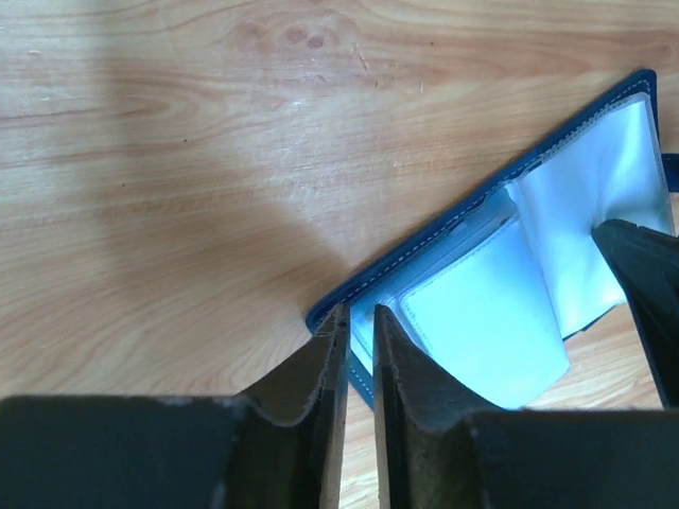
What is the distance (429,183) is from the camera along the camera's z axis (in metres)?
0.150

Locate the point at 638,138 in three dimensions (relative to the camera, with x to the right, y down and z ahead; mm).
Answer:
(113, -44, 166)

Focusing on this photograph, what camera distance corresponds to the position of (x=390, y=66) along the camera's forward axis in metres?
0.129

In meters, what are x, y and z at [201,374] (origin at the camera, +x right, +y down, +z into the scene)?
(-0.044, 0.038, 0.147)

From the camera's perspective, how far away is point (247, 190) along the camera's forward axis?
0.420ft

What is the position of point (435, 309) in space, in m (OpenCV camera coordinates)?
(0.033, 0.018, 0.153)

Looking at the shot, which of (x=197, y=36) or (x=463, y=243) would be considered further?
(x=463, y=243)

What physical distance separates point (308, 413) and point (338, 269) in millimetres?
88

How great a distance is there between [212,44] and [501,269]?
11.1 cm

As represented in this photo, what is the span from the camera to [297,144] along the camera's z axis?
128 millimetres

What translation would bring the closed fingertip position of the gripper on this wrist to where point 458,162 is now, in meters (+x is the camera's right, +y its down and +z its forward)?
(0.033, -0.050, 0.002)

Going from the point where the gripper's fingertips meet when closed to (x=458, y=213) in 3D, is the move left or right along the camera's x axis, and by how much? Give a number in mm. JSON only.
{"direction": "right", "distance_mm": 35}

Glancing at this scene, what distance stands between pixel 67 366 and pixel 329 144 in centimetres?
9.5

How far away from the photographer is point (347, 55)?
0.123m

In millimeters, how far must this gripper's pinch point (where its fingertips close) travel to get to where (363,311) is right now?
6

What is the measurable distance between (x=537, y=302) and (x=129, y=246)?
139 millimetres

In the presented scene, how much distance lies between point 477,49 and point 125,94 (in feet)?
0.325

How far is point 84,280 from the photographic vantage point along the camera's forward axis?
0.121m

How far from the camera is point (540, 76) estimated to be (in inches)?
5.91

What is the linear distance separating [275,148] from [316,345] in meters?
0.055

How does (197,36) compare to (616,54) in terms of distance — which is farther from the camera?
(616,54)

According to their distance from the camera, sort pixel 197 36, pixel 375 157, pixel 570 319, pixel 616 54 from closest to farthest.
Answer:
pixel 197 36
pixel 375 157
pixel 616 54
pixel 570 319

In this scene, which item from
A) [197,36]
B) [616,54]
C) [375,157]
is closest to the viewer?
[197,36]

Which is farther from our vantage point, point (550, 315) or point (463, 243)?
point (550, 315)

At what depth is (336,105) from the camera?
0.128 metres

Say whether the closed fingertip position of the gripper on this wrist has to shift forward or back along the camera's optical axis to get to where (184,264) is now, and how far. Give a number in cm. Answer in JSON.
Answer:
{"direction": "back", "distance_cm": 1.9}

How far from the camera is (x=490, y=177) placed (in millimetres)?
160
